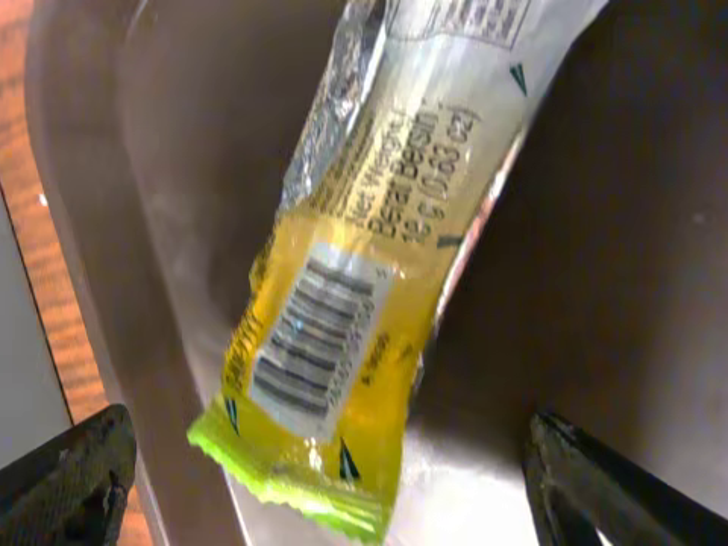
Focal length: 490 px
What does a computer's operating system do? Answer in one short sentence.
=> It manages the computer's hardware and lets other programs run.
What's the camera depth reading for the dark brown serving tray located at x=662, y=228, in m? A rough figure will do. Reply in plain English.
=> 0.09 m from the camera.
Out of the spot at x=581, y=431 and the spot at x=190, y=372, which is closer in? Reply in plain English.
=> The spot at x=581, y=431 is in front.
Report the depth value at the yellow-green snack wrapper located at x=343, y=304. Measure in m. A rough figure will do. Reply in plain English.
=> Roughly 0.08 m from the viewpoint.
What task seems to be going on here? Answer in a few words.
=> Picking up or placing a snack packet
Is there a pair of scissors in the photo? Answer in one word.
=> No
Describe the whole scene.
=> A slim, shiny packet with a yellow and green end lies in a dark brown tray, with a barcode and printed text facing up. The tray rests on a surface with an orange-brown wood look, and a grey area shows at the left edge. Two dark gripper fingertips poke in at the lower left and lower right.
